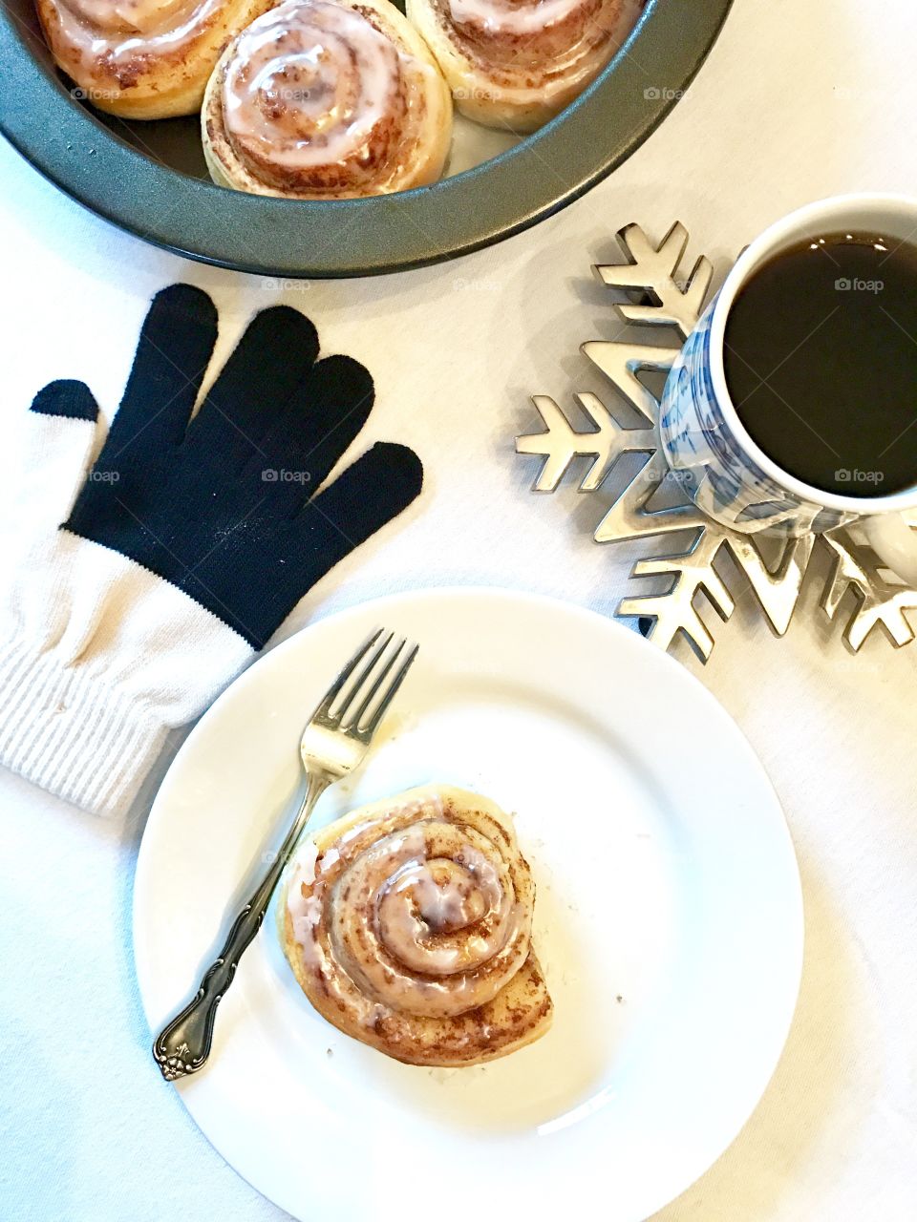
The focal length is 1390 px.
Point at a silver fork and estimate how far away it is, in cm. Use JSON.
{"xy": [322, 771], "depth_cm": 50.8}
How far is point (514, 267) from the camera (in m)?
0.53
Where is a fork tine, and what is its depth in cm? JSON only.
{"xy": [393, 689], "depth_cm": 50.8}
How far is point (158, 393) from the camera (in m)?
0.53
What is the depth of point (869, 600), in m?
0.51
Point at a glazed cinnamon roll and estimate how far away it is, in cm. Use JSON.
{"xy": [417, 930], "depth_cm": 48.3}
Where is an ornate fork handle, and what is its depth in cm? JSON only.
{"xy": [219, 977], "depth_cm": 49.7}
